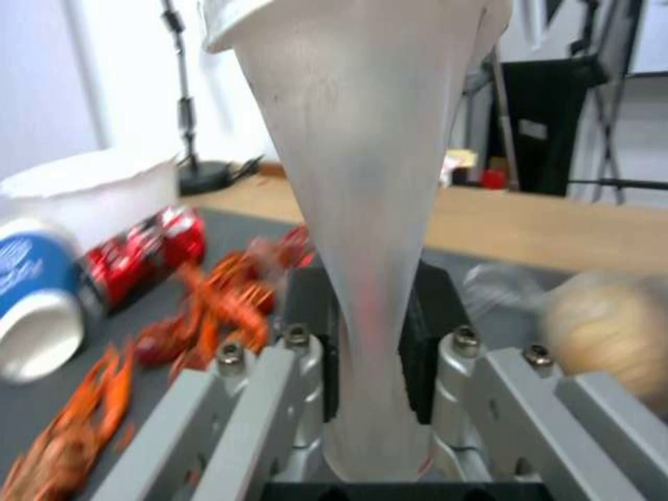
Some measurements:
The camera is separated from pixel (67,443) by 8.4 inches.
Pixel (51,322) has a depth from the camera of 11.7 inches.
The picture puts pixel (3,396) at a depth of 11.3 inches.
The distance between the lens and pixel (564,354) is 9.7 inches.
